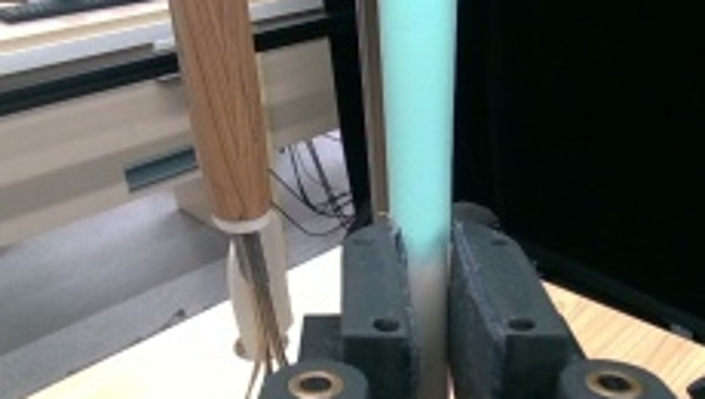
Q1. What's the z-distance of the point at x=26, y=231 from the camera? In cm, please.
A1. It's about 143.0 centimeters away.

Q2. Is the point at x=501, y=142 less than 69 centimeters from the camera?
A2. no

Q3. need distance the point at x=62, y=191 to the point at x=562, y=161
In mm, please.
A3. Best guess: 1082 millimeters.

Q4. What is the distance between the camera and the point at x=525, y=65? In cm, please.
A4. 142.9 centimeters or so.

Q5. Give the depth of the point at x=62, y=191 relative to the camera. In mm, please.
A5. The depth is 1458 millimeters.

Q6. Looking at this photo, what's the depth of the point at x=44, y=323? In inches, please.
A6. It's 66.0 inches away.

